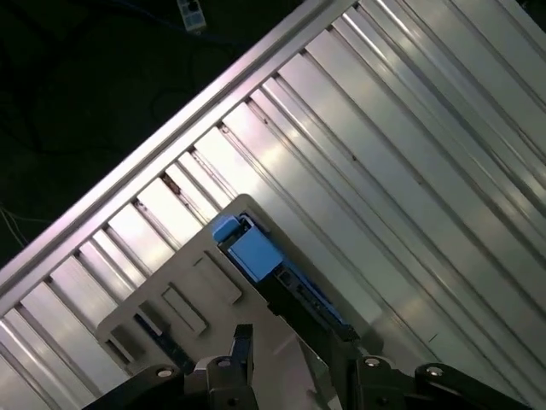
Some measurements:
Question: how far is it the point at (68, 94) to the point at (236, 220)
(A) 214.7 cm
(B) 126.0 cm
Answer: (B)

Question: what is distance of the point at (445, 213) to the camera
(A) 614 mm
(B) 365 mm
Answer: (B)

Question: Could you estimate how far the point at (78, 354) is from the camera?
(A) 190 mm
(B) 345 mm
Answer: (B)

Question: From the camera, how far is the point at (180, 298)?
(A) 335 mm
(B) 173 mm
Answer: (A)

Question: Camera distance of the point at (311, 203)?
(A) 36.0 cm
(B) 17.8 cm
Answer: (A)

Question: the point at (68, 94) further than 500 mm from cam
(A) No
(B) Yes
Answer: (B)

